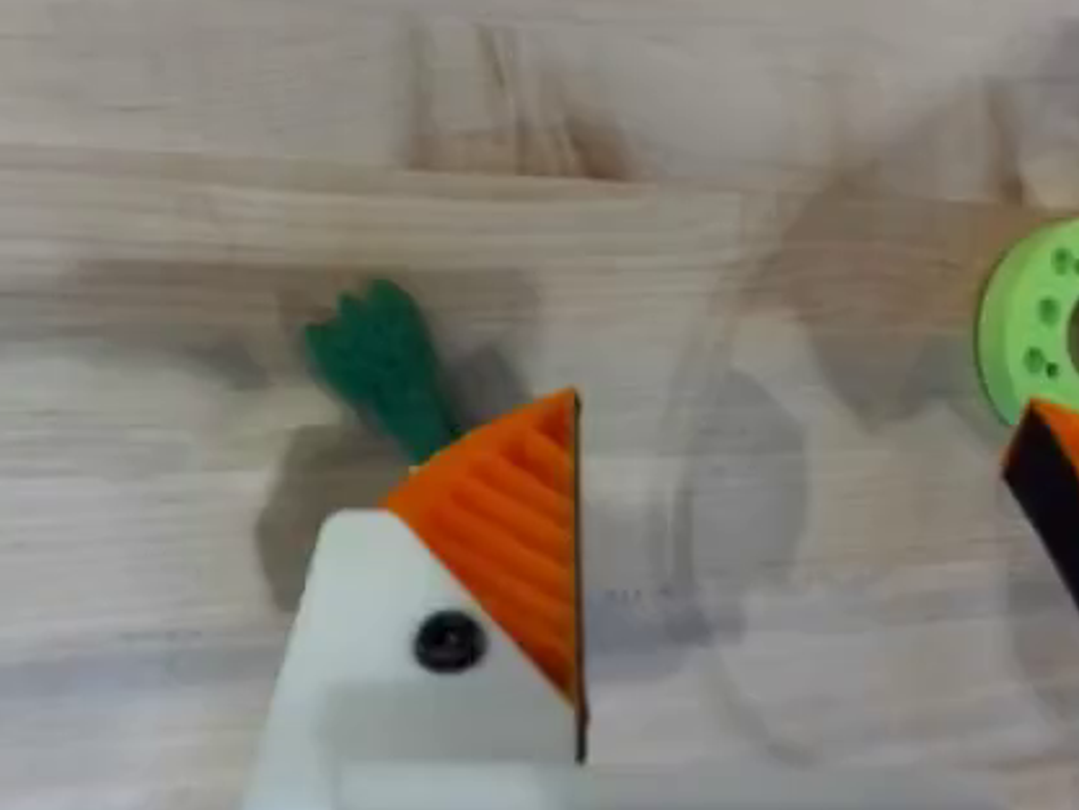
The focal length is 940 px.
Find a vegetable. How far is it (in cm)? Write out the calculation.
Position in the image: (384, 371)
Edges: (351, 407), (434, 336)
Span in pixels = sqrt((434 - 351)^2 + (407 - 336)^2) = 109 px
Physical span: about 3.5 cm
Depth = focal length * physical span / span in pixels = 940 * 3.5 / 109 = 30.2 cm
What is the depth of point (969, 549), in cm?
37.1
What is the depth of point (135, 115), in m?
0.283
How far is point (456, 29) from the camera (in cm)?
31.4
